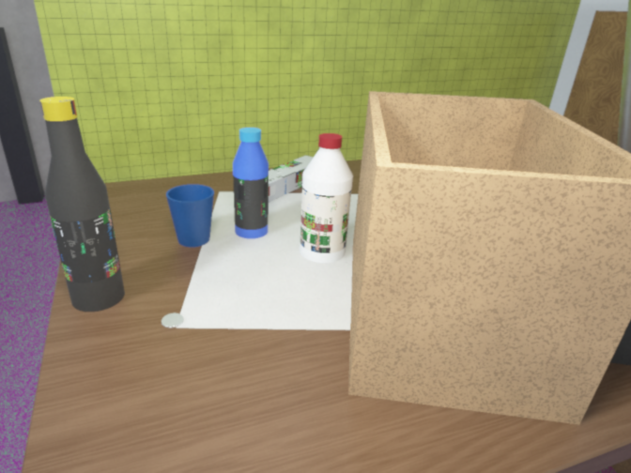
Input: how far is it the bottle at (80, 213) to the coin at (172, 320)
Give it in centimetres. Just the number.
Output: 14.9
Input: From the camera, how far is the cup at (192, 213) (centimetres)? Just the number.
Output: 60.4
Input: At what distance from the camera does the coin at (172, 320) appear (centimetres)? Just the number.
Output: 48.6
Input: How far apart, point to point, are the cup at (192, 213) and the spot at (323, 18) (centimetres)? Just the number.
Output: 57.6
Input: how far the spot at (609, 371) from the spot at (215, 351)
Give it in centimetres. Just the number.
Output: 39.8
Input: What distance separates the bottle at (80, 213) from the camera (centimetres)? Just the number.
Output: 43.9
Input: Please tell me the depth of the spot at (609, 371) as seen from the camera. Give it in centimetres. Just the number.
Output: 46.7
